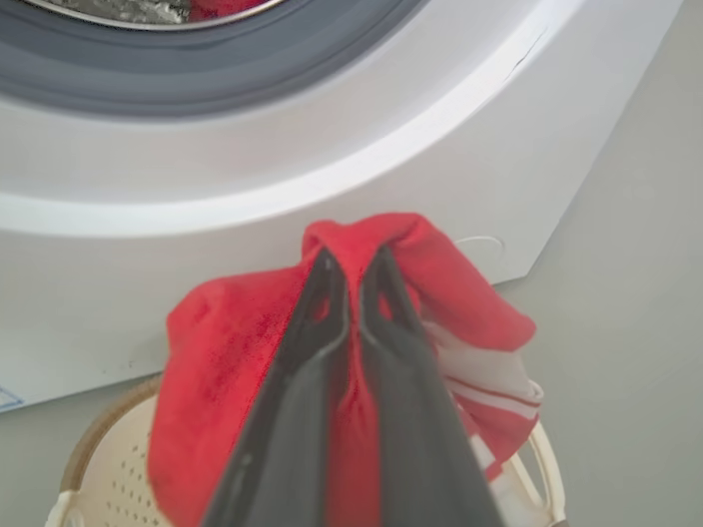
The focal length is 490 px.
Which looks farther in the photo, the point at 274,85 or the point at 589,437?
the point at 589,437

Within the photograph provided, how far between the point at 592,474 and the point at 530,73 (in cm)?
38.1

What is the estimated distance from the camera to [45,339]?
0.391 meters

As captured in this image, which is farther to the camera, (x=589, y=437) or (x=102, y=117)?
(x=589, y=437)

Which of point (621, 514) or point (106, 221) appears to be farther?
point (621, 514)

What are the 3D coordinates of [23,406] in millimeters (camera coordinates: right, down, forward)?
(-305, 133, 470)

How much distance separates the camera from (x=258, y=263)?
1.250 ft

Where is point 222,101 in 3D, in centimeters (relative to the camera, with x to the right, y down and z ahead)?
(-7.5, -9.4, 28.0)

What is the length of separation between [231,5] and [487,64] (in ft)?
0.649

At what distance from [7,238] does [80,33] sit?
0.425 ft

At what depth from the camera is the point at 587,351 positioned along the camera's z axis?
543 mm

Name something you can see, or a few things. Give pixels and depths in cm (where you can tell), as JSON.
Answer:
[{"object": "basket", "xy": [102, 511], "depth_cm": 34.7}, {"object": "fabric", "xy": [228, 349]}]

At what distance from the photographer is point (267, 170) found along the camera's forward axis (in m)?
0.333

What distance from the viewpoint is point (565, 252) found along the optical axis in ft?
2.040

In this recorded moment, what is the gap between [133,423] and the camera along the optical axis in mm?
361

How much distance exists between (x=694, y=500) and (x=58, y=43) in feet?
2.033

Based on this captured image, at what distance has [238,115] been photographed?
29.2 cm

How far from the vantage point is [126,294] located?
1.220 feet
